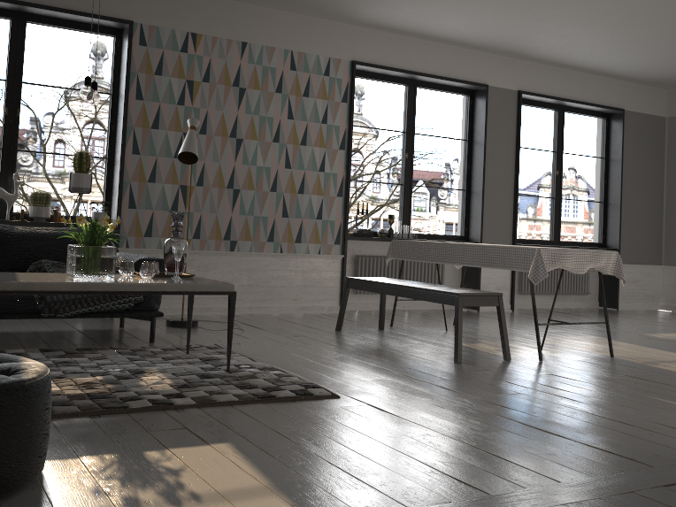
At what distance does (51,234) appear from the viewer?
5691 mm

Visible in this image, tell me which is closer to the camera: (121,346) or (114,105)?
(121,346)

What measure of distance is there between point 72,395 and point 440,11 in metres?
5.22

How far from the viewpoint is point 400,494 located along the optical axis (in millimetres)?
2540

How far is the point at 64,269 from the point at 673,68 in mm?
7398

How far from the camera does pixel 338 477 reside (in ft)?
8.84

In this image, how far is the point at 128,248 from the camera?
705 centimetres

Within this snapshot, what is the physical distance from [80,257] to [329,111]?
165 inches

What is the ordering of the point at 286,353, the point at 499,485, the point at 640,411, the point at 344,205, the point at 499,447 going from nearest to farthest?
the point at 499,485 → the point at 499,447 → the point at 640,411 → the point at 286,353 → the point at 344,205

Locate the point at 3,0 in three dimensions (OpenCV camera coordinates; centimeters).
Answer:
(-275, -209, 640)

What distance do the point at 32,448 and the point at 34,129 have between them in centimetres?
3606

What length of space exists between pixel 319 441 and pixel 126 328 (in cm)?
343

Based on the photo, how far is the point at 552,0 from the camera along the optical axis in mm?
6824

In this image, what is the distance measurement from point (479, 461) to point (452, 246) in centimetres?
344

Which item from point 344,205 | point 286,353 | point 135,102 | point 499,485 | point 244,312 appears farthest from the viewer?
point 344,205

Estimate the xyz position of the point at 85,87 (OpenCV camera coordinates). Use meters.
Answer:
(-1.36, -0.90, 4.21)

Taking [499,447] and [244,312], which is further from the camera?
[244,312]

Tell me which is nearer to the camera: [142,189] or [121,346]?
[121,346]

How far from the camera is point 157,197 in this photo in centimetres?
714

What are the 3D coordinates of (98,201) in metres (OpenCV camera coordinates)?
(-11.25, -2.48, 37.13)

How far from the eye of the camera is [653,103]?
407 inches

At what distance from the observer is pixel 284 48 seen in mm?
7680

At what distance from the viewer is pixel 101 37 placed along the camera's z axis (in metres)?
36.7
